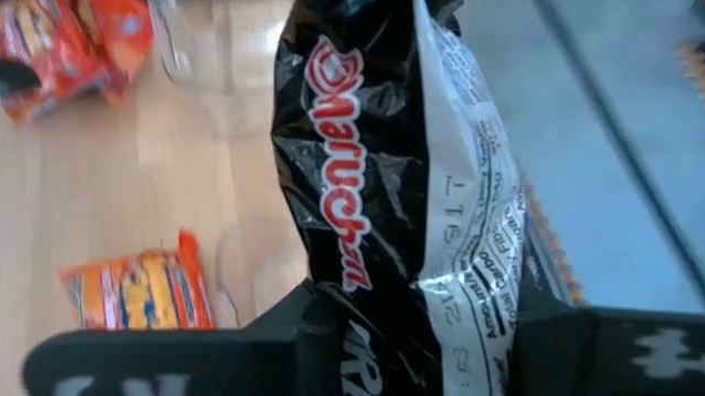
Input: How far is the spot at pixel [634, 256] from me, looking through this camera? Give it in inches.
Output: 44.0 in.
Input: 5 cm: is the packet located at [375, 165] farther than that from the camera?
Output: Yes.
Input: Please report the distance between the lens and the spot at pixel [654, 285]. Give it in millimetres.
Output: 1088 mm.
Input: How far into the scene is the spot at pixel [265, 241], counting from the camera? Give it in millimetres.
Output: 370 mm.
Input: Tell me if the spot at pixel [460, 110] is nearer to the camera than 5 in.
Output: Yes.
